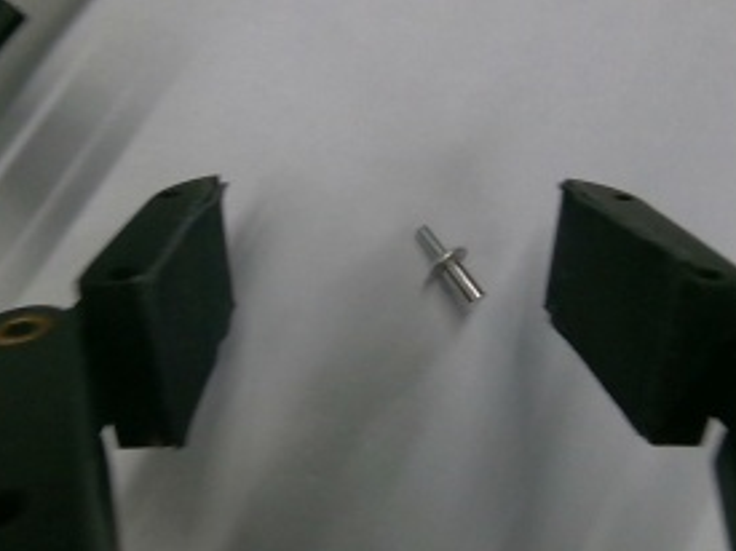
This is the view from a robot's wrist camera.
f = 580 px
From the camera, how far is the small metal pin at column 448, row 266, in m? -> roughly 0.119 m
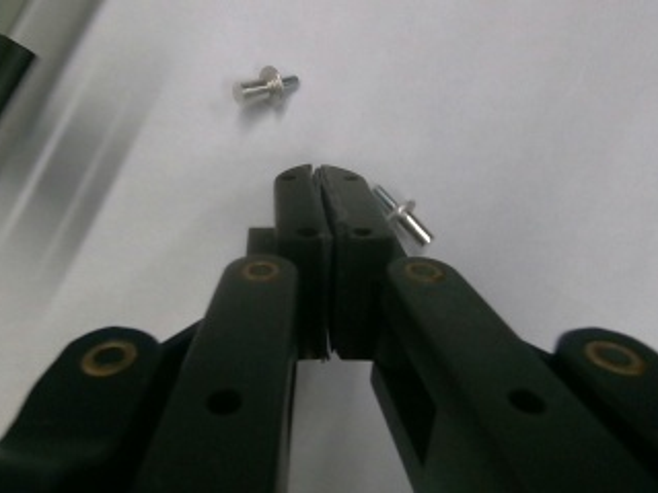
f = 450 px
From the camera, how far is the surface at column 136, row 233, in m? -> roughly 0.104 m
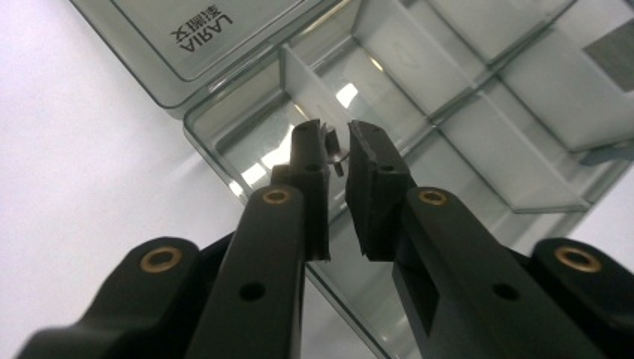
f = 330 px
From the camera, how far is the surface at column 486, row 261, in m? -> roughly 0.061 m
